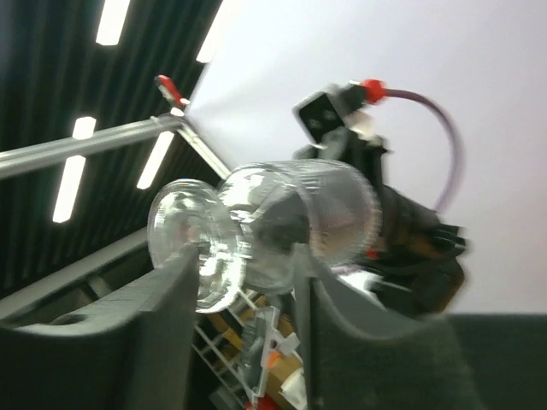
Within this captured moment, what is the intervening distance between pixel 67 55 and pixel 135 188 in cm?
205.2

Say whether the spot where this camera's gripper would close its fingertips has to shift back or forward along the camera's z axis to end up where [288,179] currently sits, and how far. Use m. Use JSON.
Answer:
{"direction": "forward", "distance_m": 0.037}

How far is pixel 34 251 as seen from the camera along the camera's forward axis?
3.459 metres

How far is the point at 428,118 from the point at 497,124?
0.106 m

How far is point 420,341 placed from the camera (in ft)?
0.136

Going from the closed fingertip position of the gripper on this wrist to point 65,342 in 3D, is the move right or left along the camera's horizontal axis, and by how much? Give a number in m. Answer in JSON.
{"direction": "left", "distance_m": 0.017}

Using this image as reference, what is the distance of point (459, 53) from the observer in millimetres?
595

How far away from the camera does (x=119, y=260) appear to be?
448.3 cm

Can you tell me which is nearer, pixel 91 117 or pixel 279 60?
pixel 279 60

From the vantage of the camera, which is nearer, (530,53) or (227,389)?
(530,53)

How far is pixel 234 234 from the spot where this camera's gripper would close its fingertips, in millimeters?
10

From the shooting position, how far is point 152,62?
2.484 m

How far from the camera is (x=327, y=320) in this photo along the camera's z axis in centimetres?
8.0

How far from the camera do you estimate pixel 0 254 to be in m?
3.114

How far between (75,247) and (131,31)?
8.657 ft

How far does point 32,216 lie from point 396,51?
3332mm

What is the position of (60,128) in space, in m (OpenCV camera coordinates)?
(-1.378, -0.494, 2.318)

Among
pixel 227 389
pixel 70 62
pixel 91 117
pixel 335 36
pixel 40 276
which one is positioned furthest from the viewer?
pixel 227 389

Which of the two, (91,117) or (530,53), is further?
(91,117)

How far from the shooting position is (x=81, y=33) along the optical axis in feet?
6.460

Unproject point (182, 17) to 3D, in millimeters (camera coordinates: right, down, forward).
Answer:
(-599, -1233, 2379)

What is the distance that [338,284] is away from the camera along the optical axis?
0.100 m

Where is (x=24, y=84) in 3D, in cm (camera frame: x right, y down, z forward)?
(-135.4, -65.7, 193.7)

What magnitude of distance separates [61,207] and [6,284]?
115.3 centimetres

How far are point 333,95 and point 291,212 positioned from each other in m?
0.169

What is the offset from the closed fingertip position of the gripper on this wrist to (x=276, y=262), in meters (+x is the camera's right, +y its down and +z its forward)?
(0.011, 0.008, 0.023)

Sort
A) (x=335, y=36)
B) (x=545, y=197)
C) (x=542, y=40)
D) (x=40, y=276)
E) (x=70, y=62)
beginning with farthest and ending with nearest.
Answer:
(x=40, y=276) > (x=70, y=62) > (x=335, y=36) > (x=545, y=197) > (x=542, y=40)
